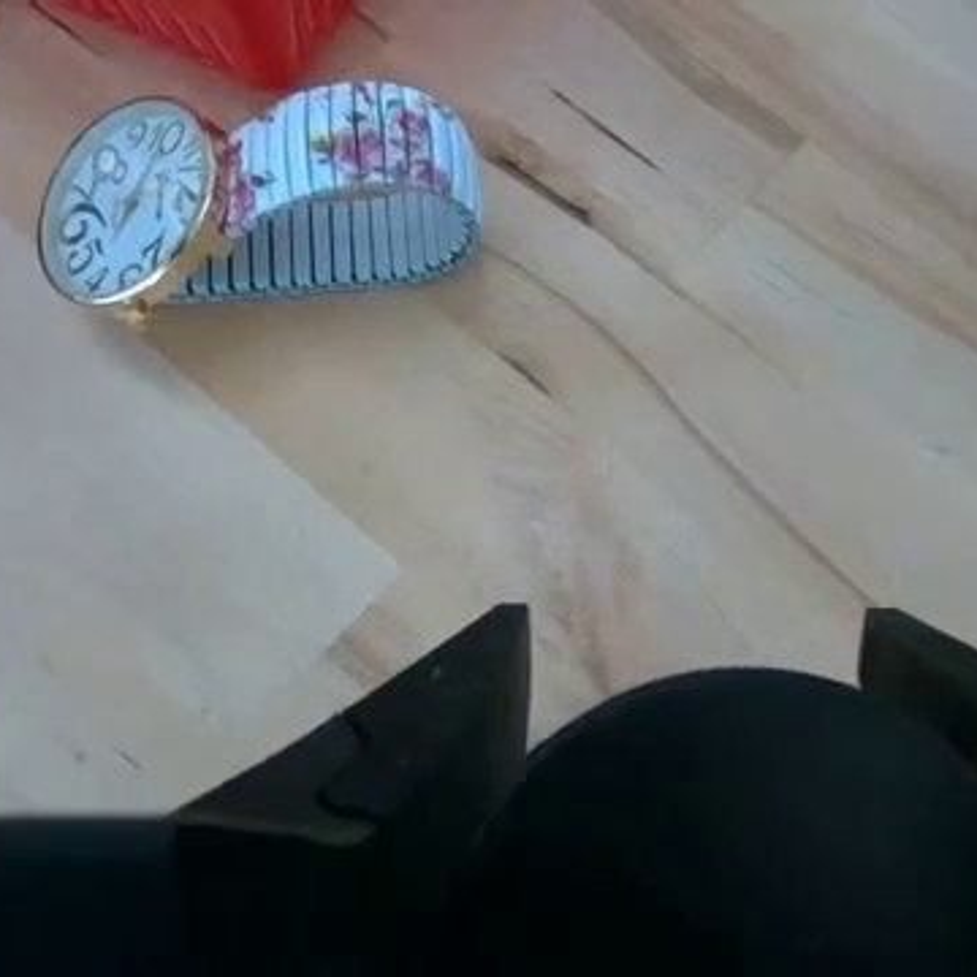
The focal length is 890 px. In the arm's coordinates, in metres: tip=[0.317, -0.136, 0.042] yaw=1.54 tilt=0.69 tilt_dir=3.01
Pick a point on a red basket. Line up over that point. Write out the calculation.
Red basket: at (253, 39)
Spot straight below the gripper: (646, 689)
Gap right in the picture ≈ -0.080 m
Gap up in the picture ≈ 0.123 m
Picture right, in the arm's axes = (cos(yaw), sin(yaw)) = (cos(1.54), sin(1.54)) = (0.031, 1.000)
Picture up, in the arm's axes = (-sin(yaw), cos(yaw)) = (-1.000, 0.031)
Move = gap right × picture right + gap up × picture up = -0.080 × (0.031, 1.000) + 0.123 × (-1.000, 0.031) = (-0.125, -0.076) m
Goal = tip + move = (0.317, -0.136) + (-0.125, -0.076) = (0.192, -0.212) m
Length of the move = √((-0.125)² + (-0.076)²) = 0.146 m
Lined up before moving (within 0.02 m)? 0.146 ≥ 0.02, so no
